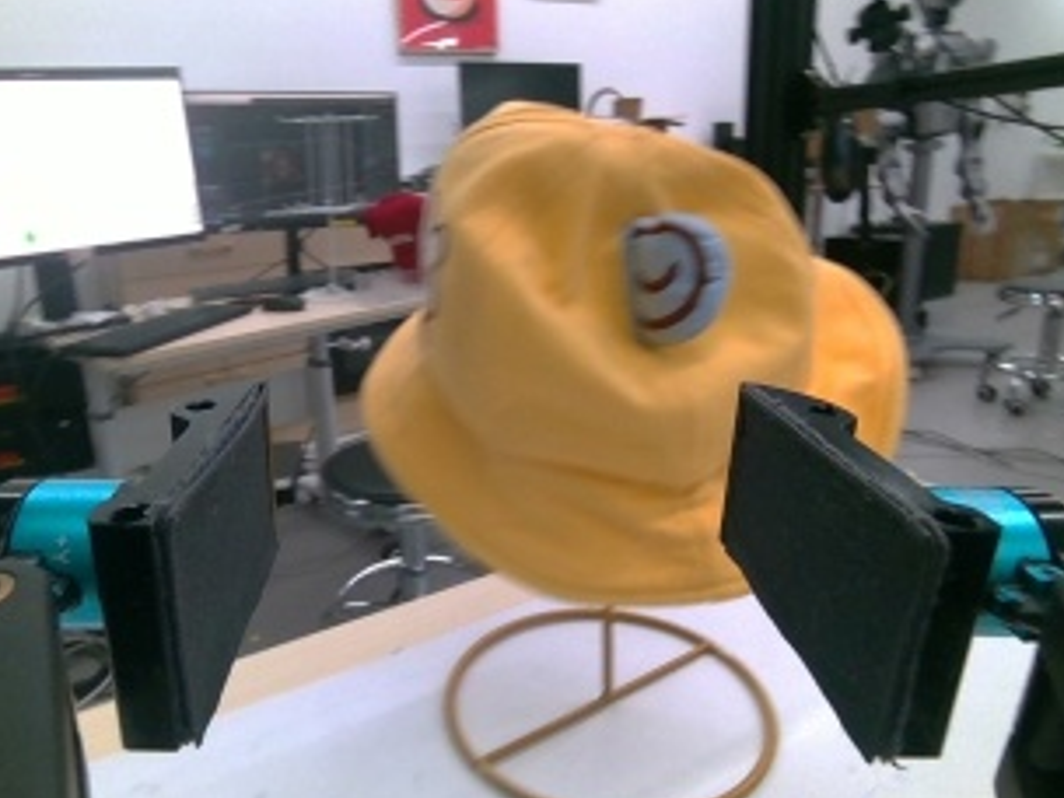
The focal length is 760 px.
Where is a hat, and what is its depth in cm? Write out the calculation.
Location: (614, 348)
Edges: (567, 597), (720, 154)
Apparent size = sqrt((720 - 567)^2 + (597 - 154)^2) = 469 px
Actual size: about 15.9 cm
Depth = focal length * actual size / apparent size = 760 * 15.9 / 469 = 25.8 cm
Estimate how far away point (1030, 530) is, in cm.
7.6
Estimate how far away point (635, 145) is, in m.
0.25
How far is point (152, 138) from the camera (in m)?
1.59
